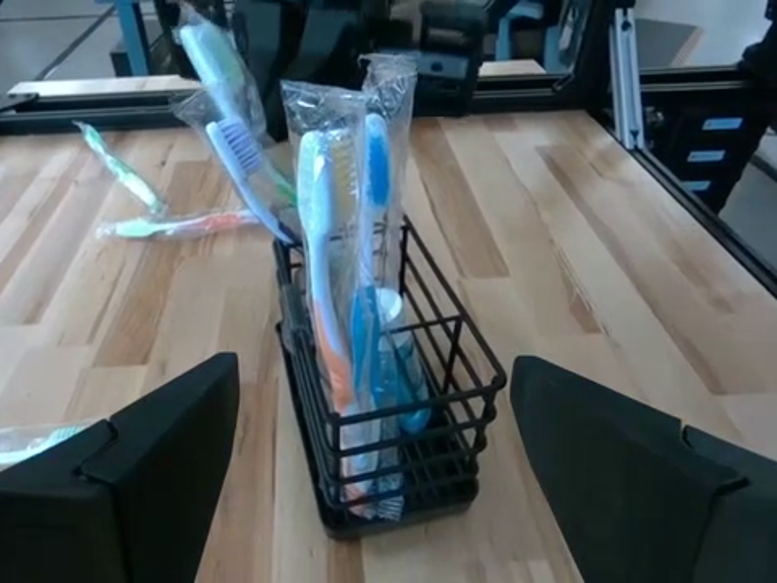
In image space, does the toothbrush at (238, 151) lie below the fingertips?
no
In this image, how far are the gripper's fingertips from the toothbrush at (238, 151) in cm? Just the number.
14.1
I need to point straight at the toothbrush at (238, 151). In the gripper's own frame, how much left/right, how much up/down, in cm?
4.9 left; 3.7 up
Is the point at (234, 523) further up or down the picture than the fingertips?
down
